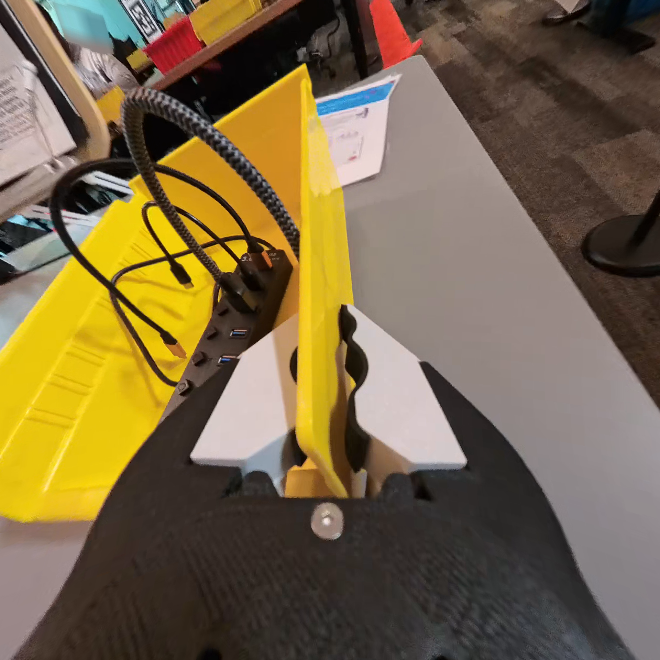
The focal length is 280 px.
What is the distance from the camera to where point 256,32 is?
126.8 centimetres

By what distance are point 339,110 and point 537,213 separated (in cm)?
100.5

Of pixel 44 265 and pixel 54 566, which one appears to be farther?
pixel 44 265

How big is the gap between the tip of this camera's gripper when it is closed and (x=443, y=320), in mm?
92

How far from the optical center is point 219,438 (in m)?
0.068

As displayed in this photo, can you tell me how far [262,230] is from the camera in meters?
0.311

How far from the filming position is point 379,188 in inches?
11.97

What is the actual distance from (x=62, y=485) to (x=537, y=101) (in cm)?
217.2

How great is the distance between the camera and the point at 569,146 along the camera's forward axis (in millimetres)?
1186

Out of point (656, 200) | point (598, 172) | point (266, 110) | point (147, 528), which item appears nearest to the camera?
point (147, 528)

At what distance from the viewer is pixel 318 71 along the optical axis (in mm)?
3043

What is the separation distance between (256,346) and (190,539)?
2.38 inches

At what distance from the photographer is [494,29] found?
203.5cm

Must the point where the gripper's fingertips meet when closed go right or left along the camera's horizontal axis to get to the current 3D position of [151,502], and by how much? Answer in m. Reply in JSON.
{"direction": "left", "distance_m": 0.036}

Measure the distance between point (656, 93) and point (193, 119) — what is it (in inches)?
78.28

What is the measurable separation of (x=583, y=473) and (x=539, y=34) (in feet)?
9.206

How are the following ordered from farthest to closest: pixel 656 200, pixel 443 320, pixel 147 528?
pixel 656 200, pixel 443 320, pixel 147 528

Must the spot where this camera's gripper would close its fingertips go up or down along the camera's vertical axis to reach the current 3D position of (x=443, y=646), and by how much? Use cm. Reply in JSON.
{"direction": "down", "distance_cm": 5.7}

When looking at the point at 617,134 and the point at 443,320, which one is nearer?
the point at 443,320

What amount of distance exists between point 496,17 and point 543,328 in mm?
3281

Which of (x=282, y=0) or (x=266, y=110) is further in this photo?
(x=282, y=0)

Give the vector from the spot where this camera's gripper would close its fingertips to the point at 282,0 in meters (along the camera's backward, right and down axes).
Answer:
(-0.949, -0.188, -1.297)

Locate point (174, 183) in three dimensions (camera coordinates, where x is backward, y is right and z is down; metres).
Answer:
(-0.275, -0.154, -0.146)

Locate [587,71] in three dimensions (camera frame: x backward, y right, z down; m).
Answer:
(-1.398, 1.301, -1.306)

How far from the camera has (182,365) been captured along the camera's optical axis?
25.1 centimetres

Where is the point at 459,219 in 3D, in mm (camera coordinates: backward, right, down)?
(-239, 112, -96)

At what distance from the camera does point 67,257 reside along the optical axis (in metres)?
0.598
